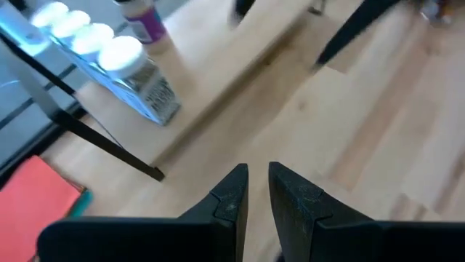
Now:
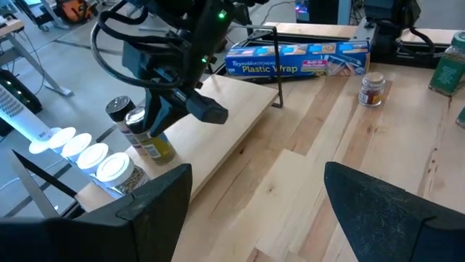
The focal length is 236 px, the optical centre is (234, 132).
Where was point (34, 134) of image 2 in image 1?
[21, 35]
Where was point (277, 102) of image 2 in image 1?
[317, 7]
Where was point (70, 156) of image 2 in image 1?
[61, 37]
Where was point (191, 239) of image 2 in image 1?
[207, 152]
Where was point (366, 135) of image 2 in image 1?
[424, 56]
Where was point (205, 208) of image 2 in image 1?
[223, 121]
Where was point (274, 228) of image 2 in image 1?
[302, 149]
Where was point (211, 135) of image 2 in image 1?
[235, 37]
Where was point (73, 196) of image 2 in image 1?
[72, 94]
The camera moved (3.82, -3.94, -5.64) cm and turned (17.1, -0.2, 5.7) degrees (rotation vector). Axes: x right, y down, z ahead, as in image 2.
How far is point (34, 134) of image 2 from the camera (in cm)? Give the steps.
In image 1: (21, 35)
Lens distortion: small
With the camera's turn undone = (21, 35) rotated by (-17.1, 0.2, -5.7) degrees = (30, 130)
Disparity in x = 30 - 34 = -4 px, too small to triangulate
Depth by eye ≈ 195.0 cm
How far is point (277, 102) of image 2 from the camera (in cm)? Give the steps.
In image 1: (317, 7)
Lens distortion: small
With the camera's turn undone = (317, 7) rotated by (-17.1, 0.2, -5.7) degrees = (301, 80)
Disparity in x = 301 - 277 = 24 px
Pixels from centre = 301 - 234 = 67 px
Depth = (focal length · move right - pixels from centre · move ahead) / disparity = (236 · 3.82 - 67 · (-5.64)) / 24 = (901.52 - (-377.88)) / 24 = 1279.4 / 24 = 53.3 cm
